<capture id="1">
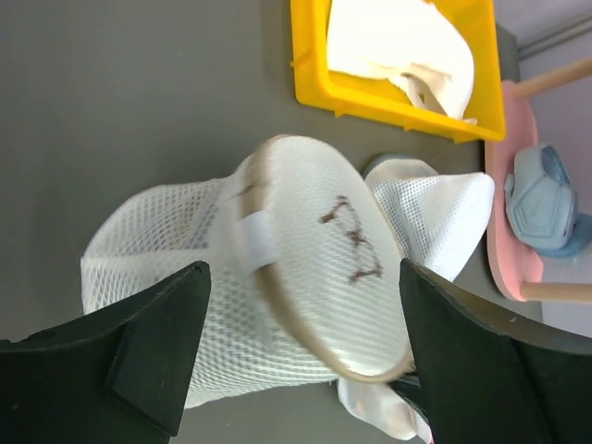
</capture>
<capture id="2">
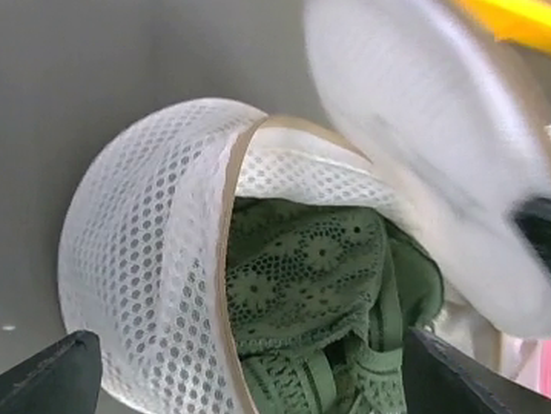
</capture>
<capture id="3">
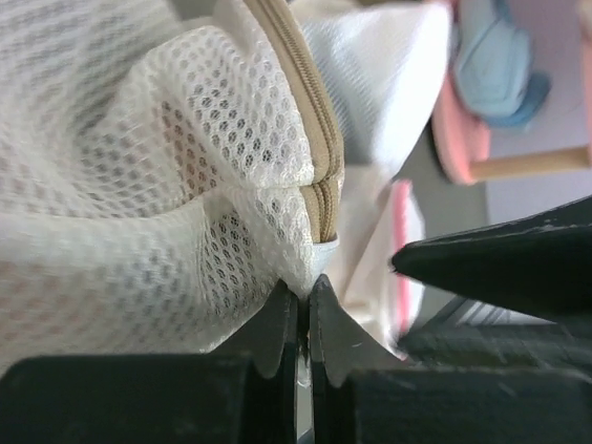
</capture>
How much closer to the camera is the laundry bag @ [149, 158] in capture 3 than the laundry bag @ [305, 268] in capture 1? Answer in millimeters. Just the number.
52

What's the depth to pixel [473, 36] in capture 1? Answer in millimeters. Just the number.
573

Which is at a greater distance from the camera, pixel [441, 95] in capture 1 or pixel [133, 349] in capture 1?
pixel [441, 95] in capture 1

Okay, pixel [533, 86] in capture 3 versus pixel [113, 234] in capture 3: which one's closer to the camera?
pixel [113, 234] in capture 3

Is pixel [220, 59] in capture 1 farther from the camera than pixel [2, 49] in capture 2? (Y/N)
Y

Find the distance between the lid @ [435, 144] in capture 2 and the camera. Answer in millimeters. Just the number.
188

